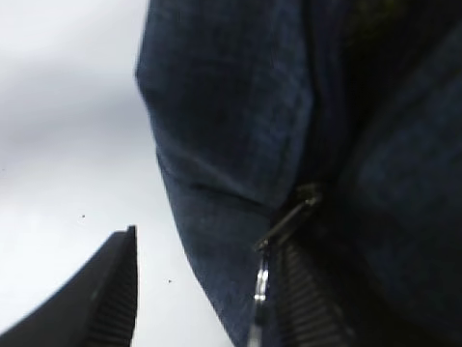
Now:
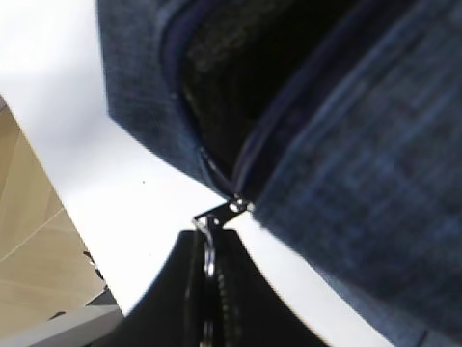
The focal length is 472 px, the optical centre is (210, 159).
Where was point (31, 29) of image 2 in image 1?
[27, 10]
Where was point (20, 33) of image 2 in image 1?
[13, 9]
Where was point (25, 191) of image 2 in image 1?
out of view
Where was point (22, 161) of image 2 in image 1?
out of view
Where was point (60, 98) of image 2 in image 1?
[26, 89]
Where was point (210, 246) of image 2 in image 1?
on the gripper
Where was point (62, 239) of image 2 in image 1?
out of view
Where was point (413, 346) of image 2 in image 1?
out of view
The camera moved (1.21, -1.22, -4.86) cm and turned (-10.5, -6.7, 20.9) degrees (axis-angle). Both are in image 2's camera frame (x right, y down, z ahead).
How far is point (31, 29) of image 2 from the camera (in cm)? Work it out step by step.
Same point in image 1: (27, 10)
Lens distortion: small
With the camera's turn undone = (27, 10) rotated by (10.5, 6.7, -20.9) degrees = (21, -12)
Shift in y = -12 - 29 = -41 px
Pixels from centre = -12 - 159 = -171 px
Depth = (focal length * move down - pixels from centre * move ahead) / shift = (472 * (-1.22) - (-171) * (-4.86)) / (-41) = (-575.84 - 831.06) / (-41) = -1406.9 / (-41) = 34.3 cm
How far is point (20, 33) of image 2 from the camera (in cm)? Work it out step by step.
Same point in image 1: (13, 9)
Lens distortion: small
With the camera's turn undone = (13, 9) rotated by (10.5, 6.7, -20.9) degrees = (8, -7)
Shift in y = -7 - 33 = -40 px
Pixels from centre = -7 - 159 = -166 px
Depth = (focal length * move down - pixels from centre * move ahead) / shift = (472 * (-1.22) - (-166) * (-4.86)) / (-40) = (-575.84 - 806.76) / (-40) = -1382.6 / (-40) = 34.6 cm
